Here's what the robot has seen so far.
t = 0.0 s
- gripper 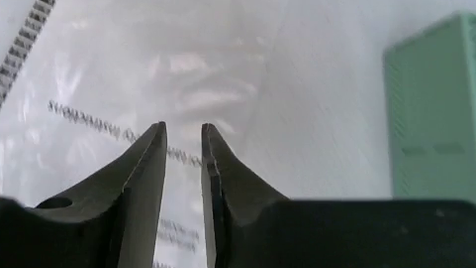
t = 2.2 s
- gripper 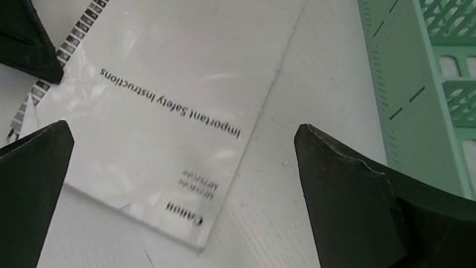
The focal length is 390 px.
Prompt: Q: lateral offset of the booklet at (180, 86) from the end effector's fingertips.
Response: The left/right gap between the gripper fingers and the booklet at (180, 86) measures 11 millimetres to the left.

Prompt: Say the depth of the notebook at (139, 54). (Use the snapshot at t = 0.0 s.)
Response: The notebook at (139, 54) sits 302 millimetres from the camera.

